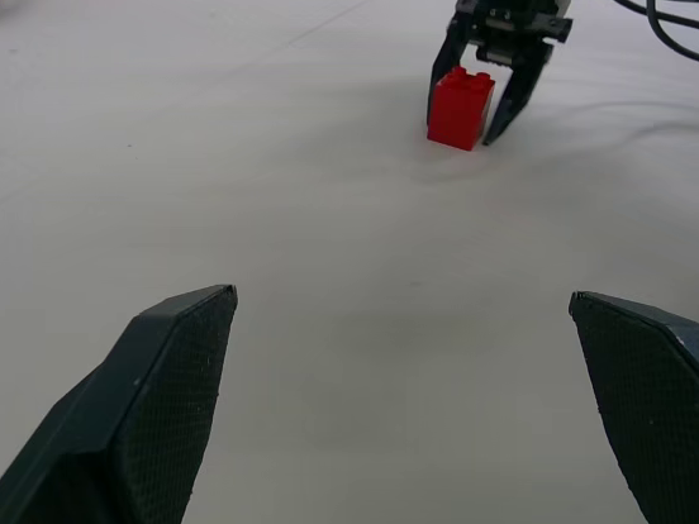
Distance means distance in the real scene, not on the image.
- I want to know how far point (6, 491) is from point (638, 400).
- About 8.5 cm
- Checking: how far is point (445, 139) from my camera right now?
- About 34.1 cm
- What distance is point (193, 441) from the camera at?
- About 7.8 cm
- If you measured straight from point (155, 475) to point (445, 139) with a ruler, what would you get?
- About 31.1 cm
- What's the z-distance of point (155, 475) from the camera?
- About 6.6 cm
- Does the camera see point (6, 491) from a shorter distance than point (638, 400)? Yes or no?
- Yes
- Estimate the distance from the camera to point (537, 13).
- About 31.6 cm
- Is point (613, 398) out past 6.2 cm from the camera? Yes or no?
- Yes
